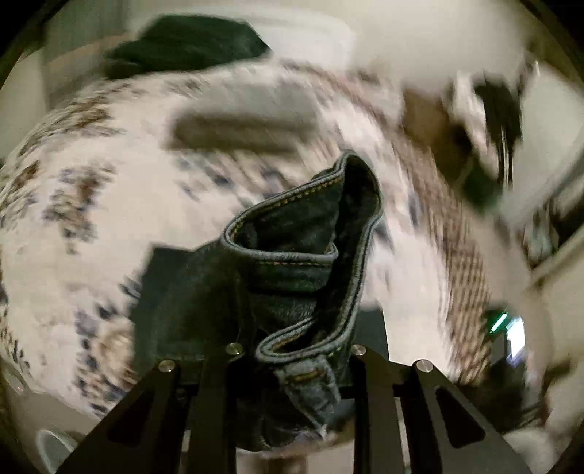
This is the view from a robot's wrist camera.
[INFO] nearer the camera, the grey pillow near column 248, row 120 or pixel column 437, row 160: the grey pillow near column 248, row 120
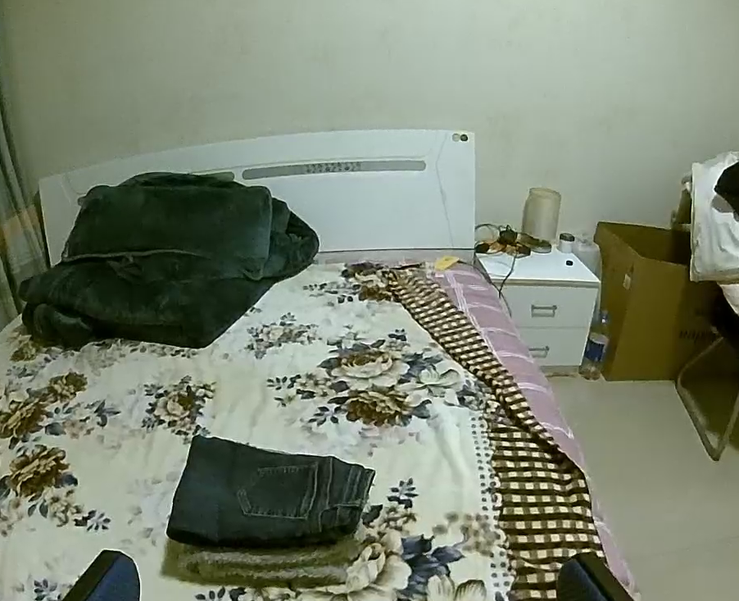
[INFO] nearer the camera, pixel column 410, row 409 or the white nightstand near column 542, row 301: pixel column 410, row 409
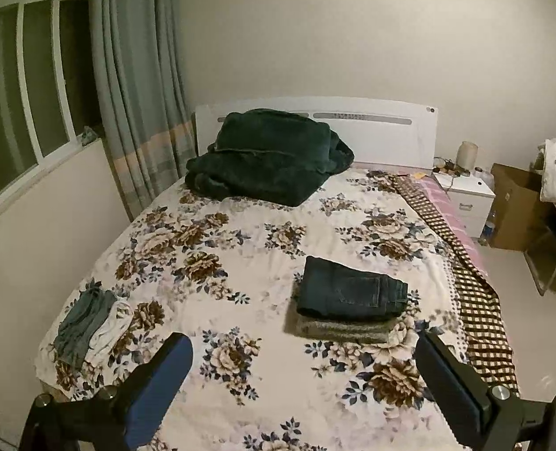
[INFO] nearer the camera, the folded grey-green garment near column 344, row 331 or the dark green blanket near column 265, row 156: the folded grey-green garment
